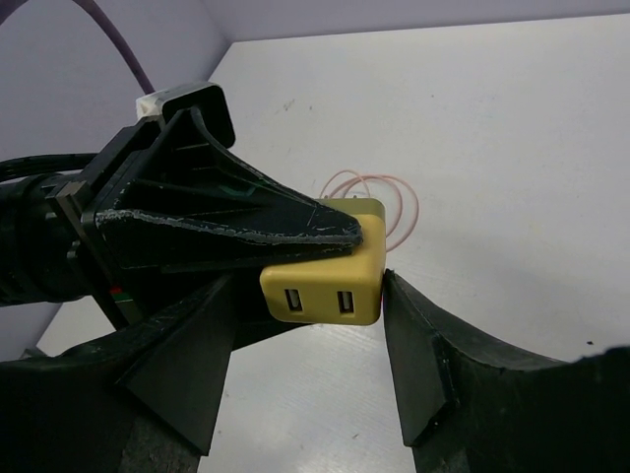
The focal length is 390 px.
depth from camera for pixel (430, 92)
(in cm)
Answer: 55 cm
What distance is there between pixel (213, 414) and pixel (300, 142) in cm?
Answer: 53 cm
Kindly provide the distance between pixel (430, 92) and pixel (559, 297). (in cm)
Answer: 33 cm
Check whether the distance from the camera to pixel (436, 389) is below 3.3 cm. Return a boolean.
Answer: False
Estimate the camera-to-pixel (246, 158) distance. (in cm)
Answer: 64 cm
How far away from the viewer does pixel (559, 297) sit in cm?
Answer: 36 cm
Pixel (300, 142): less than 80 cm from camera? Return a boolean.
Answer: True
